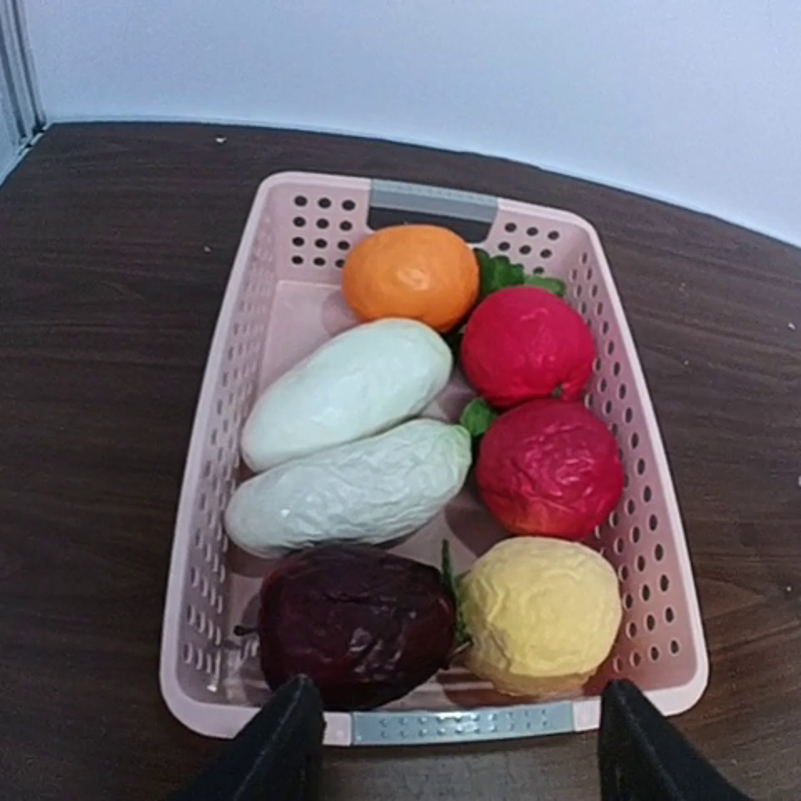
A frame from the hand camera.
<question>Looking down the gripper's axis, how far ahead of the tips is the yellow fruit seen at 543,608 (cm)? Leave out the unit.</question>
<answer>9.8</answer>
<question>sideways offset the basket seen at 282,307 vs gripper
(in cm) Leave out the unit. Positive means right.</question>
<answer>-11.5</answer>
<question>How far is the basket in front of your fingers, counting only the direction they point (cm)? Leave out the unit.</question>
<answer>28.2</answer>
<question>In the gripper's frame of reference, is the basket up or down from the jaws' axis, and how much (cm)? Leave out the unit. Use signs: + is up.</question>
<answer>0.8</answer>
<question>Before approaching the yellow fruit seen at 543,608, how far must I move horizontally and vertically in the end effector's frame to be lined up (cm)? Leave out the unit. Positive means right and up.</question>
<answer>3.3, -6.9</answer>
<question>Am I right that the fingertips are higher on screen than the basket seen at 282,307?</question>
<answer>no</answer>
